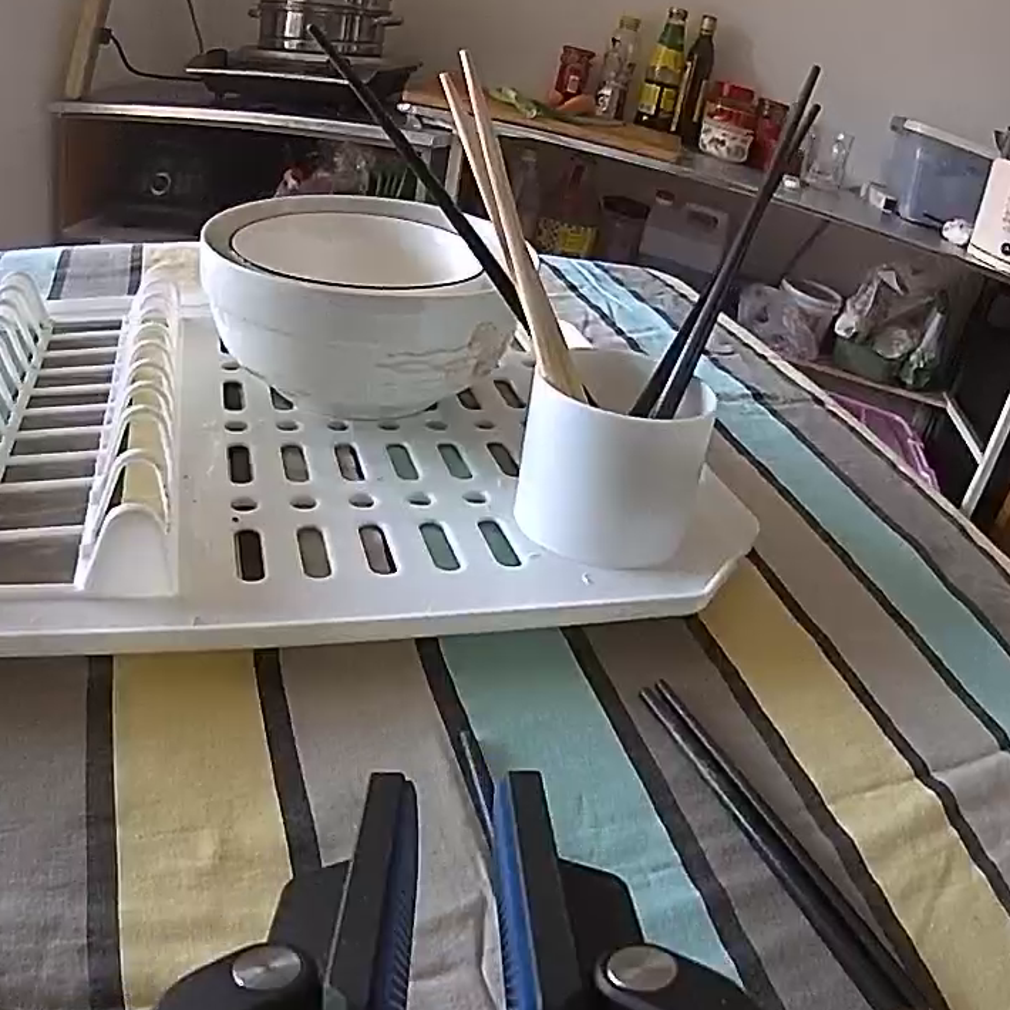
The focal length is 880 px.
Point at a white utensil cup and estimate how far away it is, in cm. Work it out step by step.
Location: (612, 484)
Edges: (526, 439), (701, 478)
Apparent span = √((701 − 526)² + (478 − 439)²) = 179 px
Actual span ≈ 6.5 cm
Distance = focal length × actual span / apparent span = 880 × 6.5 / 179 = 32.0 cm
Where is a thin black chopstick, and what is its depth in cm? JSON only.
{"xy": [683, 356], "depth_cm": 32.3}
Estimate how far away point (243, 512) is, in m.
0.320
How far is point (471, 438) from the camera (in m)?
0.393
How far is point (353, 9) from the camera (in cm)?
129.2
